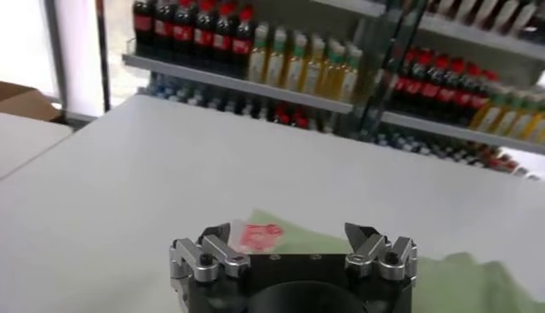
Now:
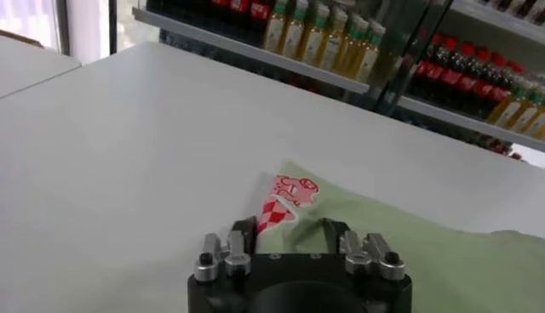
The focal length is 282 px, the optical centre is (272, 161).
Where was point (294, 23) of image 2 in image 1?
[274, 54]
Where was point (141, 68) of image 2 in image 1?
[129, 124]
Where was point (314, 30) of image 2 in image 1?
[294, 59]
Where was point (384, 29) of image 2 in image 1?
[360, 52]
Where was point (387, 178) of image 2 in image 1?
[360, 206]
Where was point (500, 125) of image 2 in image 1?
[483, 130]
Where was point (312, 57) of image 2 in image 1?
[295, 83]
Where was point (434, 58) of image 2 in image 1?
[411, 74]
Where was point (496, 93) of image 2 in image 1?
[474, 101]
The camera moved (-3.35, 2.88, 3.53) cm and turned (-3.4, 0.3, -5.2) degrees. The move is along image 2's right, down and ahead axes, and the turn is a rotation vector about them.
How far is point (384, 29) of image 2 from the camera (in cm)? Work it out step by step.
Match in image 1: (360, 52)
Lens distortion: small
Without the rotation = (360, 52) rotated by (3.4, -0.3, 5.2) degrees = (371, 41)
Parallax in x = 371 - 384 = -13 px
Pixels from centre = 371 - 272 = 99 px
Depth = (focal length * move right - pixels from centre * move ahead) / parallax = (282 * (-3.35) - 99 * 3.53) / (-13) = (-944.7 - 349.47) / (-13) = -1294.17 / (-13) = 99.6 cm
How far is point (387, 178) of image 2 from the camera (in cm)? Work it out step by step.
Match in image 1: (360, 206)
Lens distortion: small
Without the rotation = (360, 206) rotated by (3.4, -0.3, 5.2) degrees = (354, 197)
Parallax in x = 354 - 387 = -33 px
Pixels from centre = 354 - 272 = 82 px
Depth = (focal length * move right - pixels from centre * move ahead) / parallax = (282 * (-3.35) - 82 * 3.53) / (-33) = (-944.7 - 289.46) / (-33) = -1234.16 / (-33) = 37.4 cm
